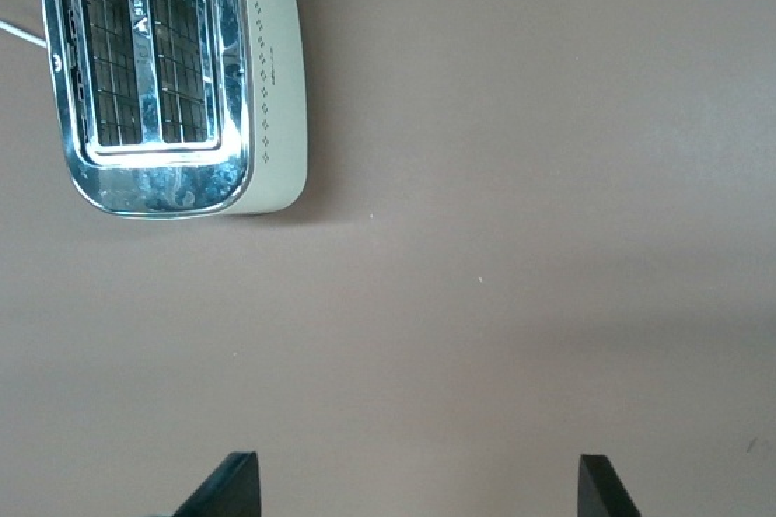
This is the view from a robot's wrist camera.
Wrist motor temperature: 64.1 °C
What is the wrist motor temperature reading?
64.1 °C
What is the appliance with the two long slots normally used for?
Toasting bread
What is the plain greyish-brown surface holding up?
A toaster
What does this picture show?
A white and chrome two-slot toaster sits at the upper left of a plain greyish-brown surface, with two dark gripper fingers at the bottom edge.
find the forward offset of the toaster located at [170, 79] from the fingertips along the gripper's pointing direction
Around 11.1 inches.
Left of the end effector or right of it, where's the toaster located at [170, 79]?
Left.
